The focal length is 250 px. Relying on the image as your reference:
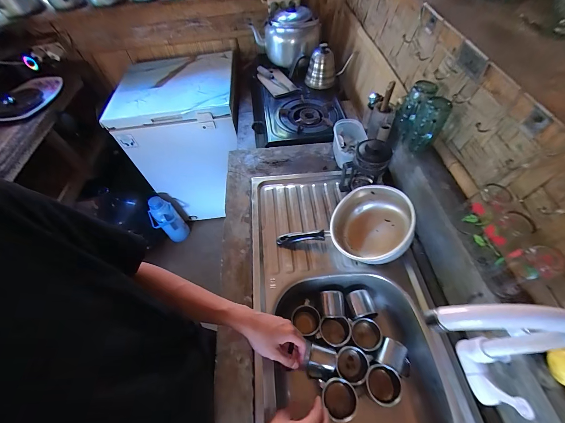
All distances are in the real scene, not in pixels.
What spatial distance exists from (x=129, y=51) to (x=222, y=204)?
3.270 ft

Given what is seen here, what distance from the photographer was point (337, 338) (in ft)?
2.12

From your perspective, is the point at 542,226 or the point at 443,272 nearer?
the point at 542,226

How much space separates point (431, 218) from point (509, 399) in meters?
0.35

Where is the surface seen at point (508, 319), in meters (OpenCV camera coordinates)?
(0.210, 0.100, 0.235)

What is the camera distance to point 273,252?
2.169 ft

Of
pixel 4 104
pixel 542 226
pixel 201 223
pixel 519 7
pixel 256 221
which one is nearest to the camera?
pixel 519 7

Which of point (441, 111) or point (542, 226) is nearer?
point (542, 226)

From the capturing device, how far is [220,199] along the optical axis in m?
1.63

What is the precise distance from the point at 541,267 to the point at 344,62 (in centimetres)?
110.0

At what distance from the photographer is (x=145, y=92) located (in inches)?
46.73

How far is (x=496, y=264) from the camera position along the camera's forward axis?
1.527ft

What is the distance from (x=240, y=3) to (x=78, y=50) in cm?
96.9

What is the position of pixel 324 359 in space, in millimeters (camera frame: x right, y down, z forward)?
(95, 338, 578)

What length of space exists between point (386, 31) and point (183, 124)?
90.6cm

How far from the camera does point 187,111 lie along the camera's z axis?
1102mm

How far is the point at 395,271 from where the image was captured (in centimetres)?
64.4

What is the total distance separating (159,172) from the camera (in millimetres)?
1429

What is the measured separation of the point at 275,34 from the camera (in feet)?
3.59

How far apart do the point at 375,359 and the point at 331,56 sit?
1.13 m

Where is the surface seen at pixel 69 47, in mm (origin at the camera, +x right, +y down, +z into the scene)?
(-1109, -855, 1320)

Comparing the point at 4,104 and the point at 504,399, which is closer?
the point at 504,399

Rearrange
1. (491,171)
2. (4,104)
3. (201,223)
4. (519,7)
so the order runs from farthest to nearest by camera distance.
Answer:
(201,223)
(4,104)
(491,171)
(519,7)
